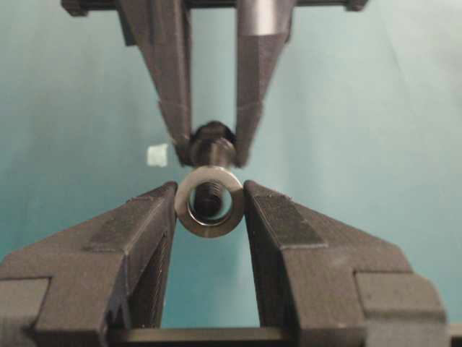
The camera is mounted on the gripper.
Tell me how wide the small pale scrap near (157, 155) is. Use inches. 0.5
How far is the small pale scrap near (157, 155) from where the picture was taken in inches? 10.4
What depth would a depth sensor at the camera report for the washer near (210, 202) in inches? 6.2
